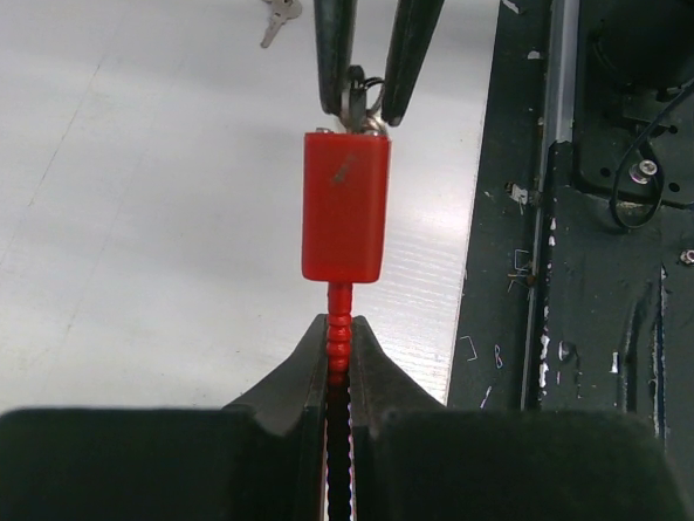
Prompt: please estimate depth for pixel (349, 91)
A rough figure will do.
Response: 10 centimetres.

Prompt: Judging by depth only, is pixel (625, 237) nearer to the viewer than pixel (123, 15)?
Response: Yes.

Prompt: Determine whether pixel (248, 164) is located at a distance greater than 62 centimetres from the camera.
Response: No.

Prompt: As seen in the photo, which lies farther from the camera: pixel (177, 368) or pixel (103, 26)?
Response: Pixel (103, 26) is farther.

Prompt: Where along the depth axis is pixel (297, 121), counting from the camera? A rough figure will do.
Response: Pixel (297, 121) sits about 27 centimetres away.

